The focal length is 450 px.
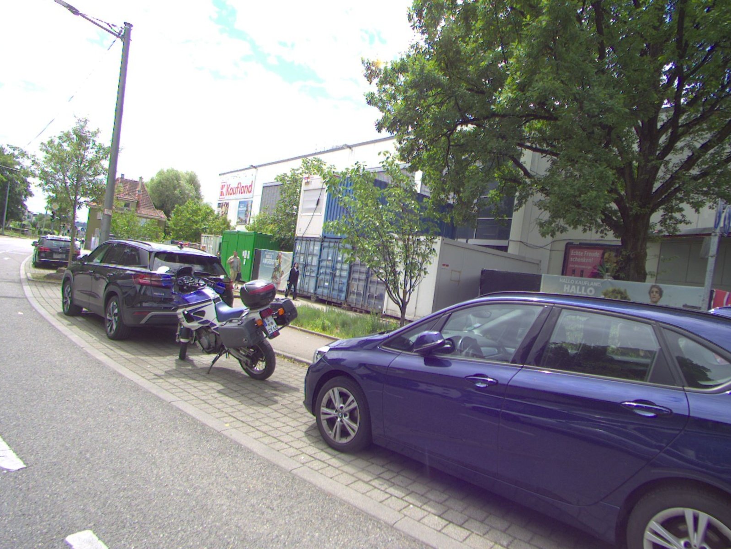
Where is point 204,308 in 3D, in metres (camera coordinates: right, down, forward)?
(-2.15, 0.44, 6.20)

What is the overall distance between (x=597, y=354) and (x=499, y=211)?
19.8 meters

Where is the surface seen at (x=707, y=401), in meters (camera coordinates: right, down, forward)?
(1.83, 0.65, 2.28)

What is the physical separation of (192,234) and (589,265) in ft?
120

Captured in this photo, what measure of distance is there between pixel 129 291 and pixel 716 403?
24.5 feet

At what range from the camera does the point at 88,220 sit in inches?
2969

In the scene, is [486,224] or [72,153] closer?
[72,153]

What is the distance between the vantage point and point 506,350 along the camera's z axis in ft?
15.0

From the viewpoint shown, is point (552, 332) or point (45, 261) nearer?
point (552, 332)

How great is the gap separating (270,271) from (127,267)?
16.3 meters

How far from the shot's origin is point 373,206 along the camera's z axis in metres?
9.25

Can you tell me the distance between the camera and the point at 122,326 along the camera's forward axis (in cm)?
752

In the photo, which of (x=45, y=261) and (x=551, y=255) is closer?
(x=45, y=261)

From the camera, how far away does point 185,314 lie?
6.35 meters

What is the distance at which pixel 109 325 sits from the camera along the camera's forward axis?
7.76m

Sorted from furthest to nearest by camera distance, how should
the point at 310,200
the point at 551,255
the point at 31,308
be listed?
the point at 551,255 → the point at 310,200 → the point at 31,308

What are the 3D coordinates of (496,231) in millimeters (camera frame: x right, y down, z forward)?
(7145, -2214, 24064)

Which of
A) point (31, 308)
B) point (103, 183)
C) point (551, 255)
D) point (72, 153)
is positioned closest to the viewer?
point (31, 308)

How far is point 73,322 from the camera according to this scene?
29.7ft

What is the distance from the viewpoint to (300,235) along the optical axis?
2196cm

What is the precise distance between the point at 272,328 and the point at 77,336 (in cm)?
401

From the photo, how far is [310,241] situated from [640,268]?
1347cm

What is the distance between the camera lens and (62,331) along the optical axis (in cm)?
802
